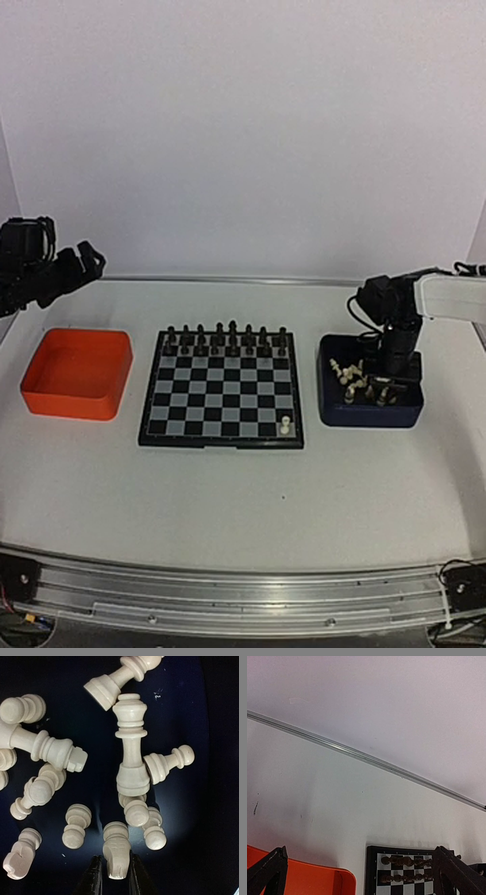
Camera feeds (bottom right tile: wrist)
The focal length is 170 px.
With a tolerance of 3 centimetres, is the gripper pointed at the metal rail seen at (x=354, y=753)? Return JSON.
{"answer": false}
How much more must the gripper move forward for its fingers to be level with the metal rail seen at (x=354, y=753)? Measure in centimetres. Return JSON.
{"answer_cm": 35.6}
